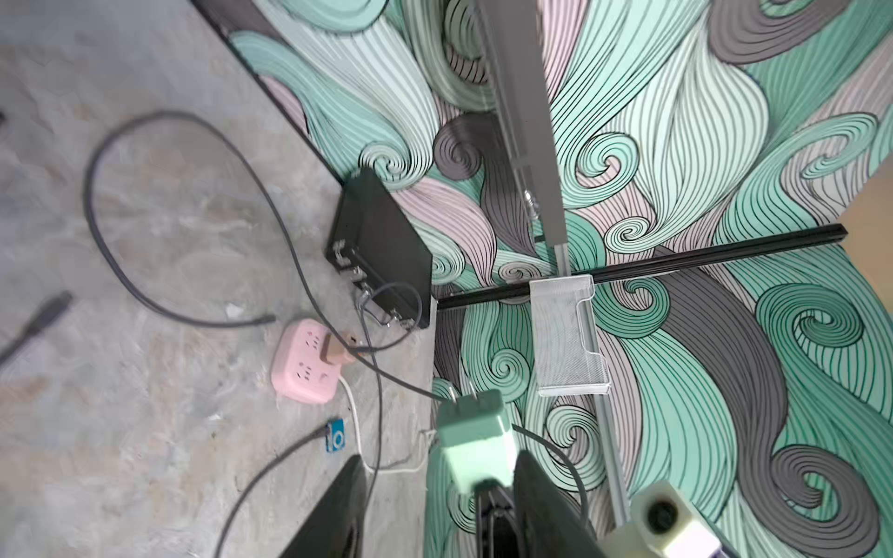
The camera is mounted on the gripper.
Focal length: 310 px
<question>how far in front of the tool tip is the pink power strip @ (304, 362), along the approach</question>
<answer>10.8 in</answer>
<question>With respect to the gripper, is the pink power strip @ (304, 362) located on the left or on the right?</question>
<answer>left</answer>
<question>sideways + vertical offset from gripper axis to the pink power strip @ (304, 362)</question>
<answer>left by 7.3 in, down by 7.6 in</answer>
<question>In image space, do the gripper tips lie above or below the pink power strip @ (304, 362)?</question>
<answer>below</answer>
